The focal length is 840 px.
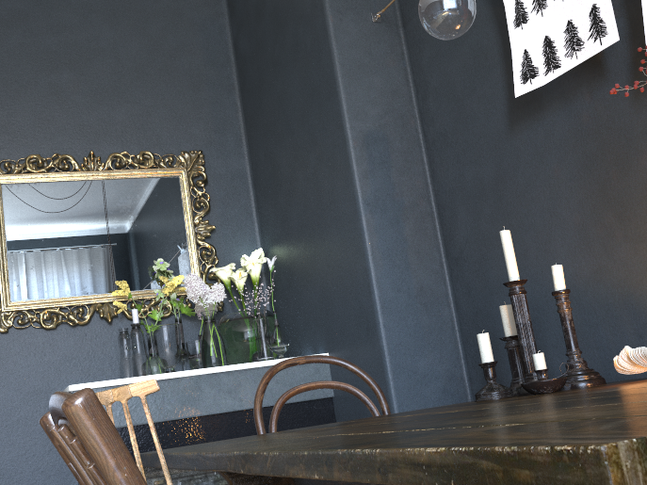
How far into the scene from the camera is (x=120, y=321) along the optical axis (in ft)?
11.9

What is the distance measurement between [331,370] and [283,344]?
28 cm

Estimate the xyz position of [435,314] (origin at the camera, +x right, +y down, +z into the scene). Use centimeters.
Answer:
(39, 25, 294)

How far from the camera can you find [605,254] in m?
2.26

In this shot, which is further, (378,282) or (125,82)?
(125,82)

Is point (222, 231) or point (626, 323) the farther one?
point (222, 231)

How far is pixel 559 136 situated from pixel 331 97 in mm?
966

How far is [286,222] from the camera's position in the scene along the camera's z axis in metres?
3.61

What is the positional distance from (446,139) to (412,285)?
52cm

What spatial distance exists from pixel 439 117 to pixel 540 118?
56cm

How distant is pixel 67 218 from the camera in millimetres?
3621

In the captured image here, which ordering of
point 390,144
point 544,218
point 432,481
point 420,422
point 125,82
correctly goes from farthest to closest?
1. point 125,82
2. point 390,144
3. point 544,218
4. point 420,422
5. point 432,481

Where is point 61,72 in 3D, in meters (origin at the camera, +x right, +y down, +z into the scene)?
(-1.20, -0.78, 3.79)

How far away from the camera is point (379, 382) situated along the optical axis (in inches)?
114

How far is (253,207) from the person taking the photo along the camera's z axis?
3979mm

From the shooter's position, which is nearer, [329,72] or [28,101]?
[329,72]

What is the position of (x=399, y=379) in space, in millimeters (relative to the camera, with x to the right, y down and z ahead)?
(257, 462, 2834)

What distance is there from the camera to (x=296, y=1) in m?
3.34

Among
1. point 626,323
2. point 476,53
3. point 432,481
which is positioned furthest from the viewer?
point 476,53

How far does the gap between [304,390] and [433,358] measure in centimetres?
70

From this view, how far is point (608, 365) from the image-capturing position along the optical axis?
2.28 metres

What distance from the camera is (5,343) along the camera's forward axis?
11.2ft

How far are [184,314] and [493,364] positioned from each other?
195 cm
